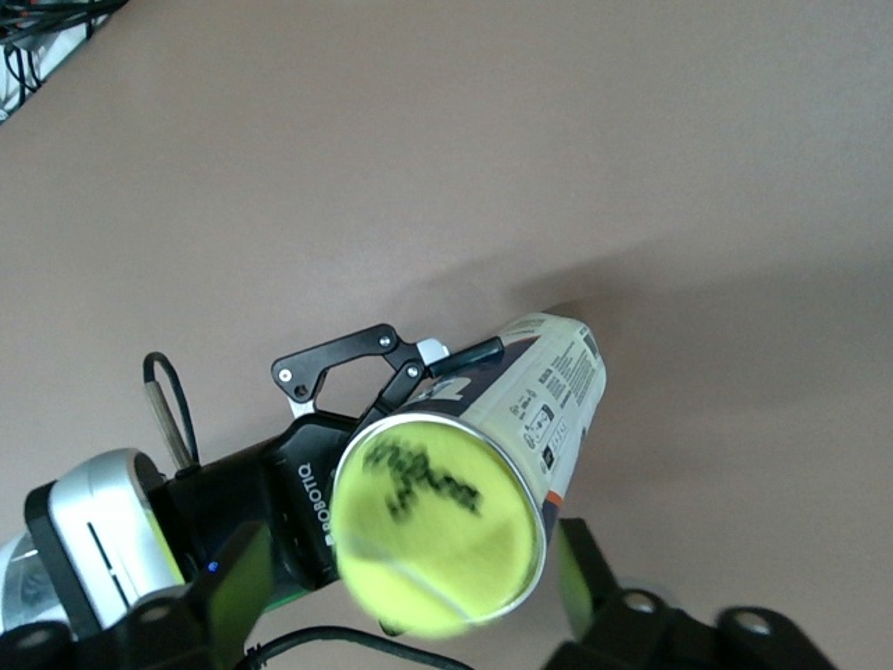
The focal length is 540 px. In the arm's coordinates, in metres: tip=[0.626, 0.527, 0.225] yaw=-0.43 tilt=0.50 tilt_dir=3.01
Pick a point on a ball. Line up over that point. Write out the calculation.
Ball: at (436, 538)
Spot straight below the gripper: (414, 533)
Gap right in the picture ≈ 0.015 m
Gap up in the picture ≈ 0.011 m
Picture right, in the arm's axes = (cos(yaw), sin(yaw)) = (cos(-0.43), sin(-0.43)) = (0.909, -0.417)
Picture up, in the arm's axes = (-sin(yaw), cos(yaw)) = (0.417, 0.909)
Move = gap right × picture right + gap up × picture up = 0.015 × (0.909, -0.417) + 0.011 × (0.417, 0.909) = (0.018, 0.004) m
New position = tip + move = (0.626, 0.527) + (0.018, 0.004) = (0.644, 0.531) m
Length of the move = √(0.018² + 0.004²) = 0.018 m
Lined up before the move (within 0.02 m)? 0.018 < 0.02, so yes
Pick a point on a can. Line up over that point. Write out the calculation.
Can: at (525, 401)
Spot straight below the gripper: (414, 533)
Gap right in the picture ≈ 0.024 m
Gap up in the picture ≈ 0.035 m
Picture right, in the arm's axes = (cos(yaw), sin(yaw)) = (cos(-0.43), sin(-0.43)) = (0.909, -0.417)
Picture up, in the arm's axes = (-sin(yaw), cos(yaw)) = (0.417, 0.909)
Move = gap right × picture right + gap up × picture up = 0.024 × (0.909, -0.417) + 0.035 × (0.417, 0.909) = (0.036, 0.022) m
New position = tip + move = (0.626, 0.527) + (0.036, 0.022) = (0.662, 0.549) m
Length of the move = √(0.036² + 0.022²) = 0.042 m
Lined up before the move (within 0.02 m)? 0.042 ≥ 0.02, so no
